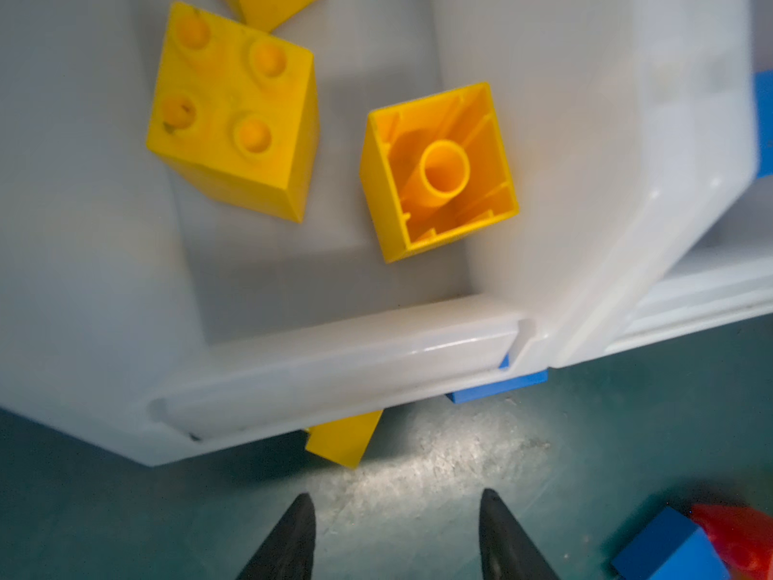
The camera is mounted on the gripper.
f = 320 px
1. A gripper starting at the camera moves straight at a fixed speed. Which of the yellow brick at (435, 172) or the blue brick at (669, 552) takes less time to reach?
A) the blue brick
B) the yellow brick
B)
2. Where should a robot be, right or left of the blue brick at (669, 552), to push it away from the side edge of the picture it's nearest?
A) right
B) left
A)
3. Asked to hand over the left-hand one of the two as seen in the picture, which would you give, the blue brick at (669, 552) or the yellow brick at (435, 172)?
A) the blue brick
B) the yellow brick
B)
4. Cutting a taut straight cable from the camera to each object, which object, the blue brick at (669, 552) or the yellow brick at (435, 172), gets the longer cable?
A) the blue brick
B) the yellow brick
A)
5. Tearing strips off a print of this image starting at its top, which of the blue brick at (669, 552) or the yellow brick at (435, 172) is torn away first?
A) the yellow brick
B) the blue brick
A)
